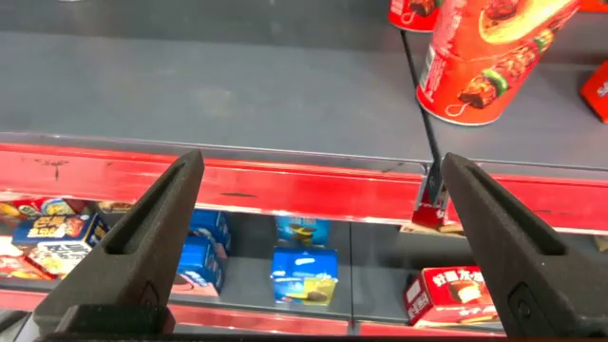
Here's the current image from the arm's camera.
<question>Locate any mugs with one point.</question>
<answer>I can't find the mugs in this picture.</answer>
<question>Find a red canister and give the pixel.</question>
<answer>(475, 66)</answer>
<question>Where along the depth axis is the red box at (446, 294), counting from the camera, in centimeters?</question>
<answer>~43.9 centimetres.</answer>
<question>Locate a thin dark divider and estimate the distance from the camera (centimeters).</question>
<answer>(429, 130), 22.3 centimetres</answer>
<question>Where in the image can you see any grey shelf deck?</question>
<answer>(237, 85)</answer>
